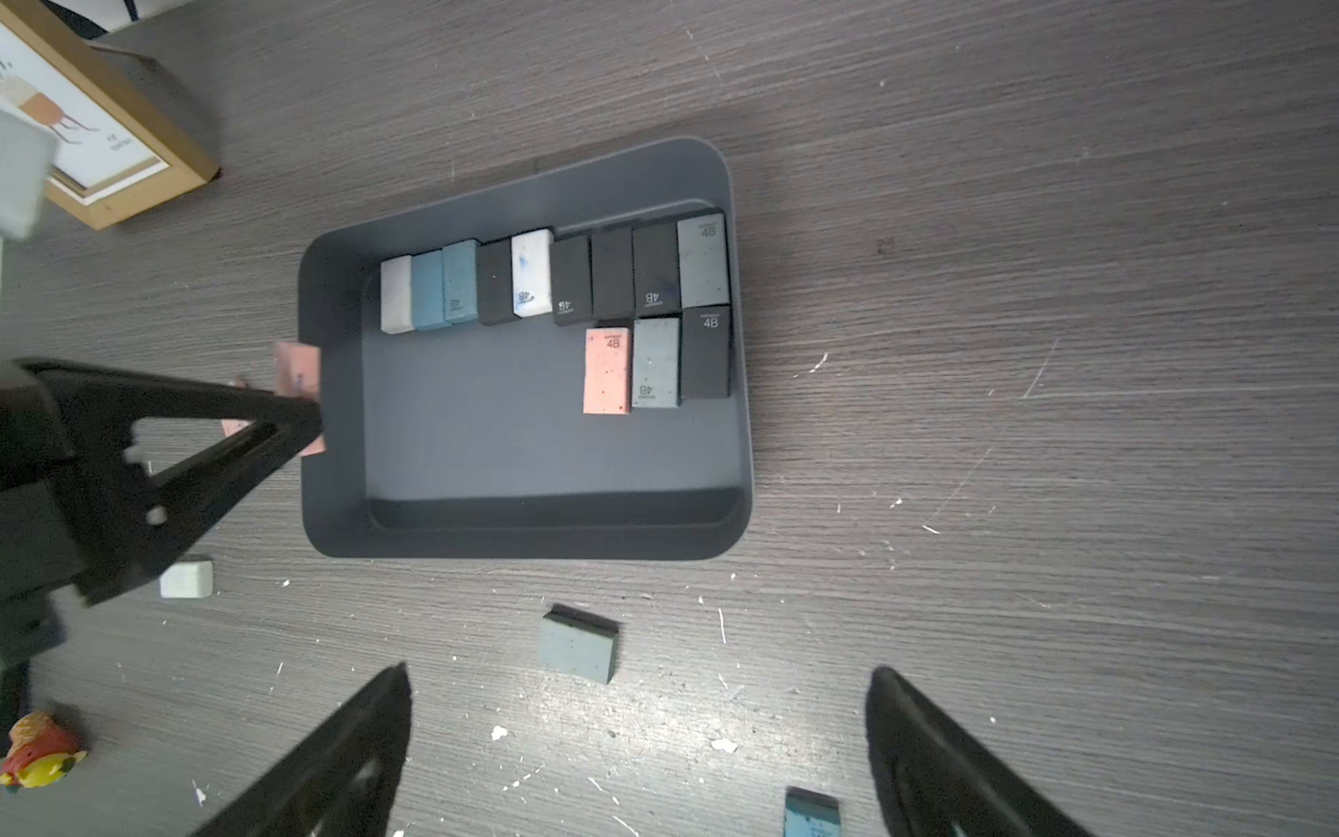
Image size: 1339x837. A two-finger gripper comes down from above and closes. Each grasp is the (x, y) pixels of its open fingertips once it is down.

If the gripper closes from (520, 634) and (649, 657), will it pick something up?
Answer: Yes

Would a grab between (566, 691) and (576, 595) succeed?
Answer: Yes

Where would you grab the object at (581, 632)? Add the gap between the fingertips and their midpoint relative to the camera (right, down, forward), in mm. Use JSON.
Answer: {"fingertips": [[576, 688], [585, 602]], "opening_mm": 47, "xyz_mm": [-39, 121, 271]}

